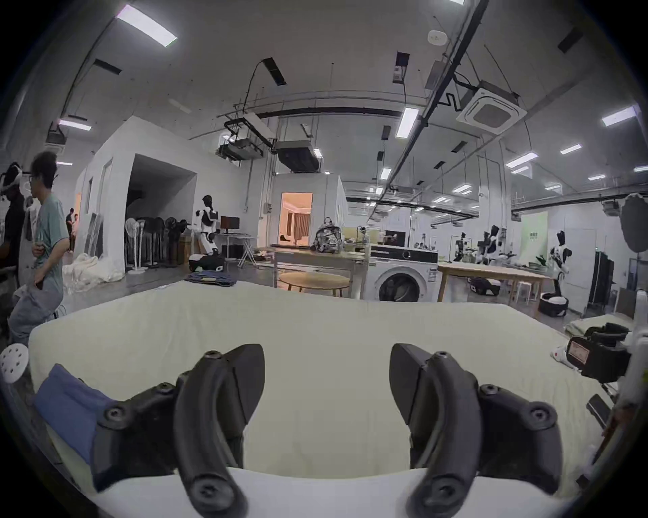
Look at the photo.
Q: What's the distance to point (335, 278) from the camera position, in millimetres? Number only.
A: 2003
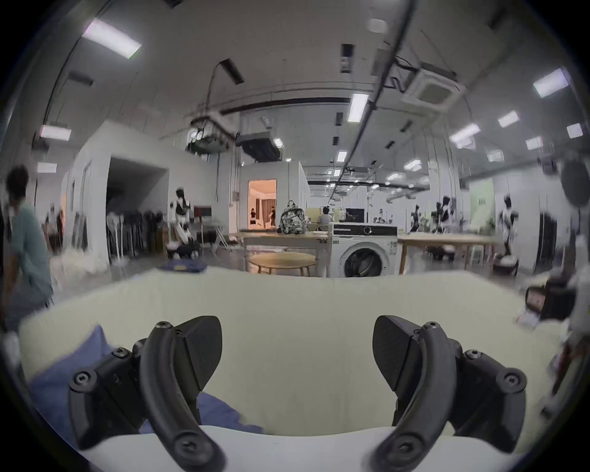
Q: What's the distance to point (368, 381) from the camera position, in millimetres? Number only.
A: 259
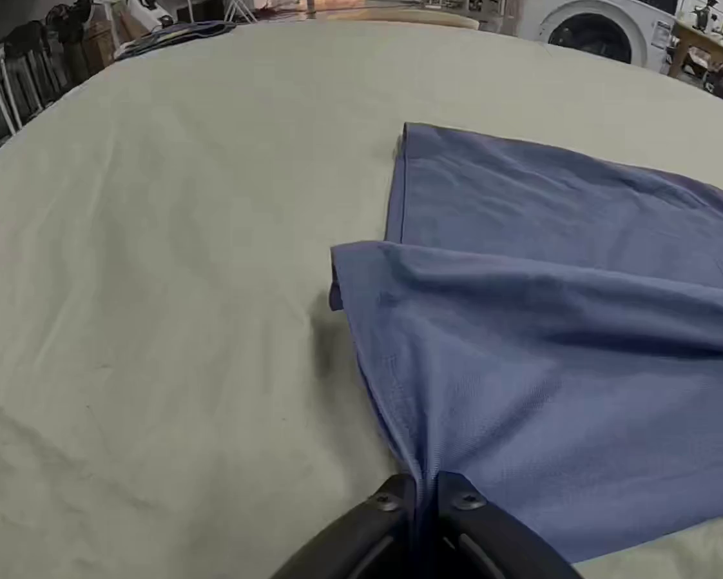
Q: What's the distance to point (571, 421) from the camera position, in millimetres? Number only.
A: 147
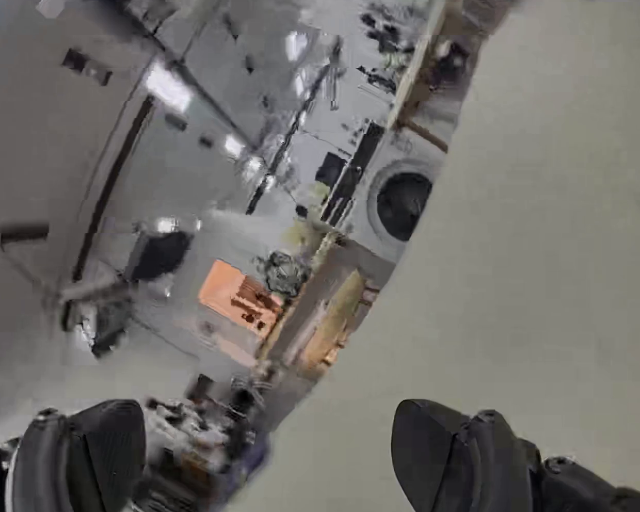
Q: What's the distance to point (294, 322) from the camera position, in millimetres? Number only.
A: 1583
